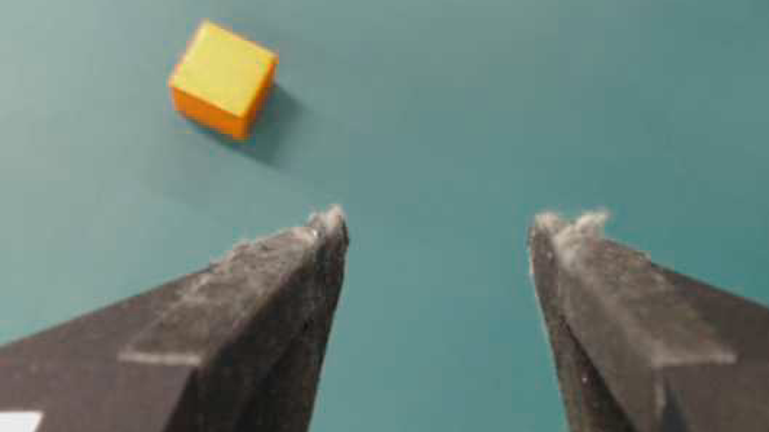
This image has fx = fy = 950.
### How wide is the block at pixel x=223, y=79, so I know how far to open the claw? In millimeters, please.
about 31 millimetres

